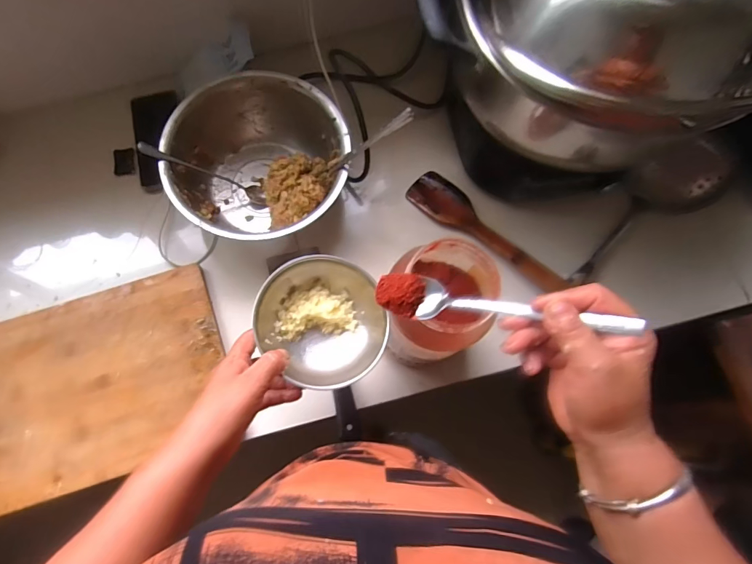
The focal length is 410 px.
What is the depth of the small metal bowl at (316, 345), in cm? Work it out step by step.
Edges: (252, 322), (389, 322)
Actual size ≈ 14.3 cm
Size in pixels = 389 - 252 = 137 px
Depth = focal length × actual size / size in pixels = 410 × 14.3 / 137 = 42.8 cm
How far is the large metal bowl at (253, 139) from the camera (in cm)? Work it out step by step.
Edges: (157, 145), (352, 147)
Actual size ≈ 27.9 cm
Size in pixels = √((352 - 157)² + (147 - 145)²) = 195 px
Depth = focal length × actual size / size in pixels = 410 × 27.9 / 195 = 58.7 cm
